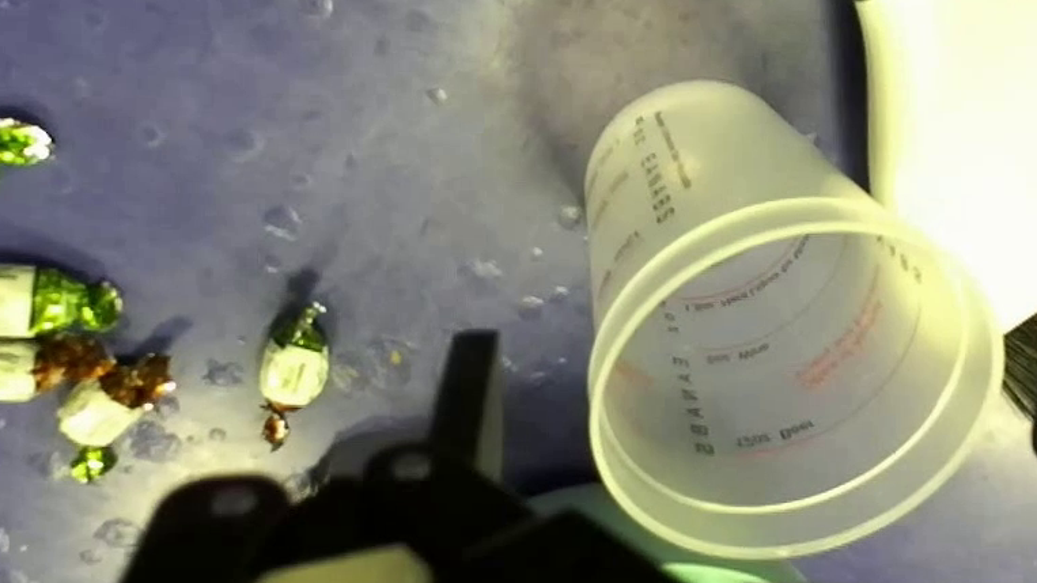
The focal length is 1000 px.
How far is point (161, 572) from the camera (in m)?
0.096
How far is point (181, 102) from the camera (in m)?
0.279
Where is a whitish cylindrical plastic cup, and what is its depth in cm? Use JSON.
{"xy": [795, 366], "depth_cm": 25.5}
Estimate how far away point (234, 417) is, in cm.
33.5
